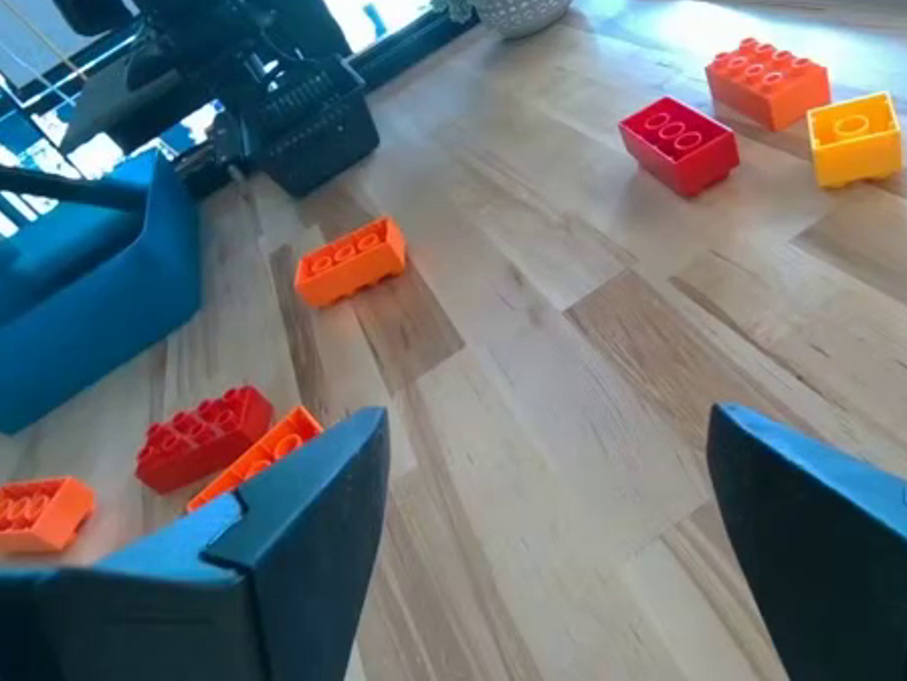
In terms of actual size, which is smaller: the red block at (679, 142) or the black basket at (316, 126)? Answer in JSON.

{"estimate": "red block"}

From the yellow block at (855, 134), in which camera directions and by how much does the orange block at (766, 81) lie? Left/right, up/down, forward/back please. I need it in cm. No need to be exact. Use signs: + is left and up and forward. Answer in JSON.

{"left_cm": 1, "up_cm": 4, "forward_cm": 6}

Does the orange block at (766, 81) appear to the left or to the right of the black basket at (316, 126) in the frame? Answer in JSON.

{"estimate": "right"}

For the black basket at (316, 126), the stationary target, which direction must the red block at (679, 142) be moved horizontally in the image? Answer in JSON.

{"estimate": "left"}

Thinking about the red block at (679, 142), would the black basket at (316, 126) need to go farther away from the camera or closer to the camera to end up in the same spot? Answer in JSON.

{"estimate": "closer"}

